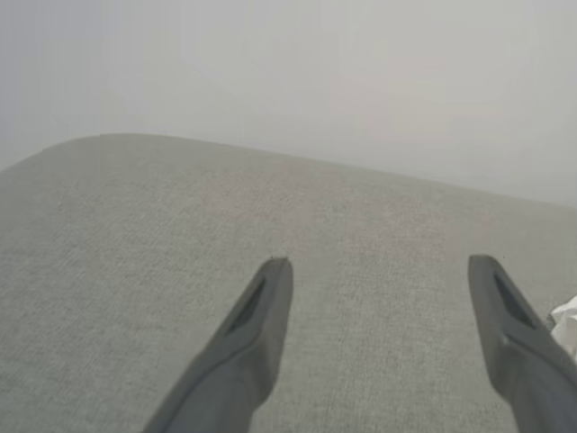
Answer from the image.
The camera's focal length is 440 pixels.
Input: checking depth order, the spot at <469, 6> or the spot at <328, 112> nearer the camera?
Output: The spot at <469, 6>.
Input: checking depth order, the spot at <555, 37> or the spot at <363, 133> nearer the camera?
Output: The spot at <555, 37>.
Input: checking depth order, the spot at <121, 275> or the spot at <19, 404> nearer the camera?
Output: The spot at <19, 404>.
